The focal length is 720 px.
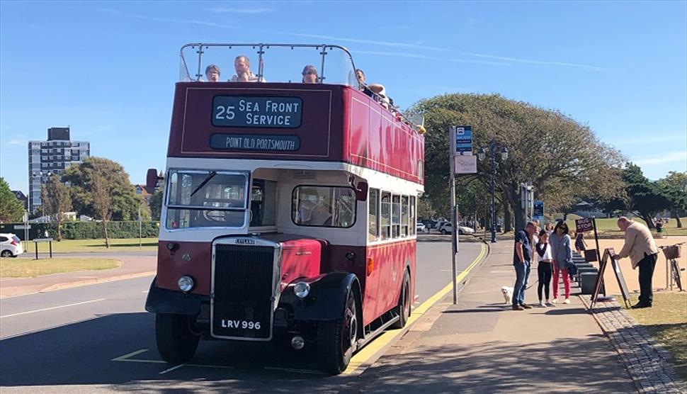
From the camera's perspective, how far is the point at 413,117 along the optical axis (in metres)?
14.3

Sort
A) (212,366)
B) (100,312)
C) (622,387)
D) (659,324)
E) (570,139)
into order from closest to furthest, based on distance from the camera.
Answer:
1. (622,387)
2. (212,366)
3. (659,324)
4. (100,312)
5. (570,139)

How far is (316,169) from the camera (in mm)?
8570

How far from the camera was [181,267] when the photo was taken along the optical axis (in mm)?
8336

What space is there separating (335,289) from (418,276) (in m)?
15.7

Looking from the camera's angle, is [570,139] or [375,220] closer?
[375,220]

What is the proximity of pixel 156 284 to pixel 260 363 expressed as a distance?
1716 millimetres

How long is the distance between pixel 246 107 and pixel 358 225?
207 cm

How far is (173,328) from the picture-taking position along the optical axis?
8.62 metres

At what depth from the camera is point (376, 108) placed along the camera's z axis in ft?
33.6

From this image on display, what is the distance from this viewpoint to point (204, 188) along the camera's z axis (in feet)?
28.1

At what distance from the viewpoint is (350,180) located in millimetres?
9148

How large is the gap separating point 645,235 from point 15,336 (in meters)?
11.1

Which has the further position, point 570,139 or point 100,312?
point 570,139

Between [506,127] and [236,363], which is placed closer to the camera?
[236,363]

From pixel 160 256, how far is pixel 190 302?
0.67 meters

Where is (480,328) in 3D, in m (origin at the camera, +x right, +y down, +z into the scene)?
(2.22, 2.13, 11.76)

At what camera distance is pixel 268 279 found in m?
8.01

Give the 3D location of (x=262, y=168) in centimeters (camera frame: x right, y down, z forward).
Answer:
(-98, -35, 873)

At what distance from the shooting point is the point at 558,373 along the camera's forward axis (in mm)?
8320

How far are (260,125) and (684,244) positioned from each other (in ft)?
137

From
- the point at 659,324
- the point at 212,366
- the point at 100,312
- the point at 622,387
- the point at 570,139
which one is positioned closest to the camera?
the point at 622,387

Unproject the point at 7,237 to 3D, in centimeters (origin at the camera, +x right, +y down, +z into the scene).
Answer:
(-2028, 246, 4372)
